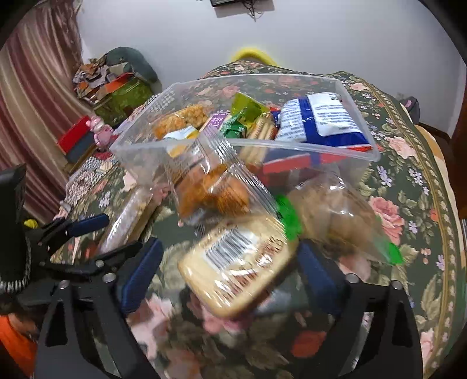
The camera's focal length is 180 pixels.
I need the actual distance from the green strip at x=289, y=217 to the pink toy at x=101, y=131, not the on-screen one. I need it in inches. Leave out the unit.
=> 42.9
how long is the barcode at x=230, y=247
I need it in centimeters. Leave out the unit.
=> 3.2
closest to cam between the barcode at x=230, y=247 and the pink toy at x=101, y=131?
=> barcode
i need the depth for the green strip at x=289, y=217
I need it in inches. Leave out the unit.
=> 4.4
